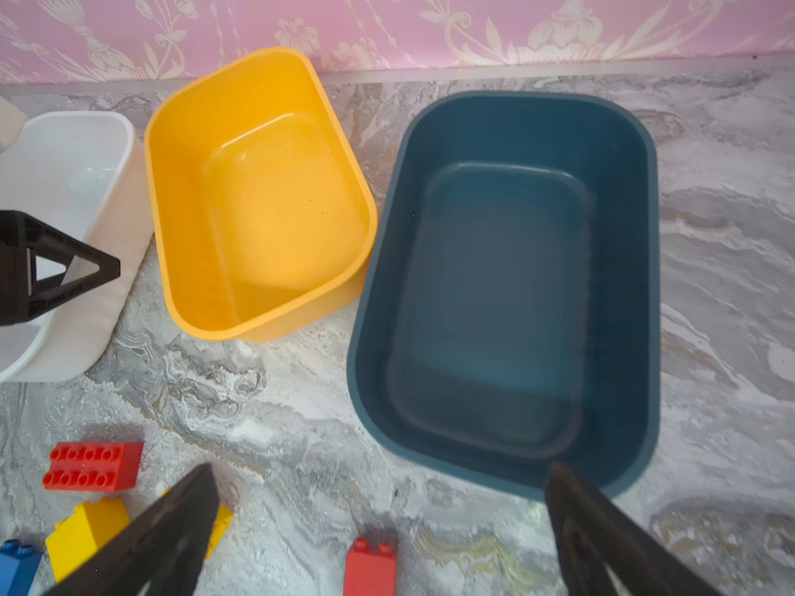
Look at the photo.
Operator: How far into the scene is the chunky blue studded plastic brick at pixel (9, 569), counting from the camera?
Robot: 245 millimeters
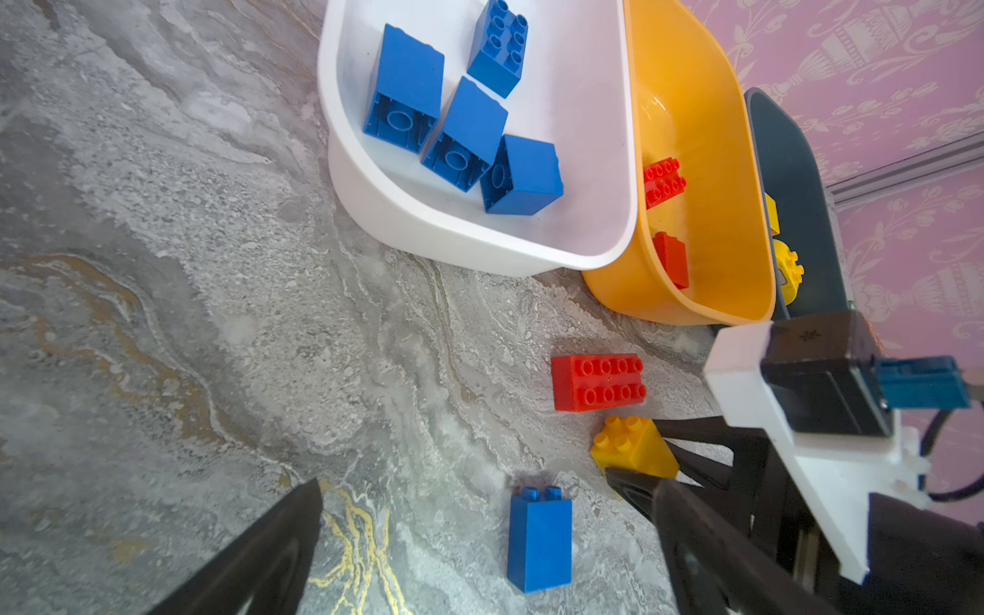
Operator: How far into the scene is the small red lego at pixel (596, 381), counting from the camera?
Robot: 217 millimeters
